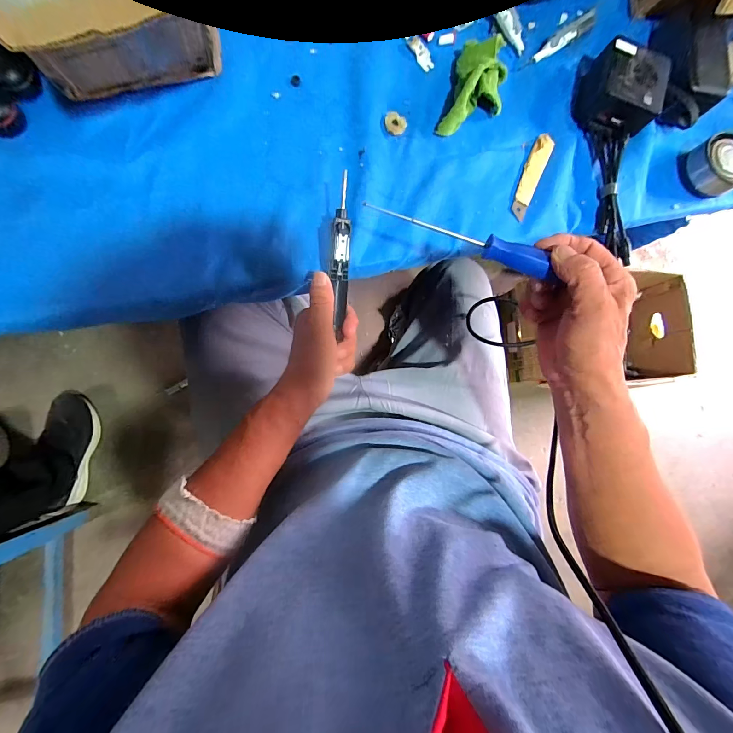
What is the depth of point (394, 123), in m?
0.377
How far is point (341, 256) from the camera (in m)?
0.320
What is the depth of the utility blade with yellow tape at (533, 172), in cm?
39.8
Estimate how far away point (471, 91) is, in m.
0.356
